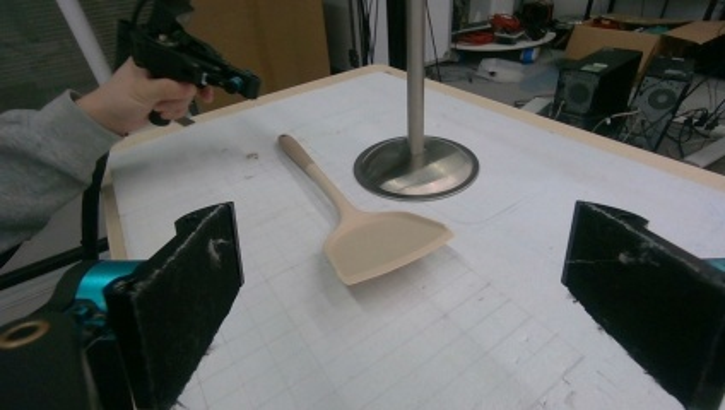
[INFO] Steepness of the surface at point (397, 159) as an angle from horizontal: 9°
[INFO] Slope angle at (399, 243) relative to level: 16°
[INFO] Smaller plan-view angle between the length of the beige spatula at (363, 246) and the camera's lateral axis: 61°
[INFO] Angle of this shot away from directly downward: 54°
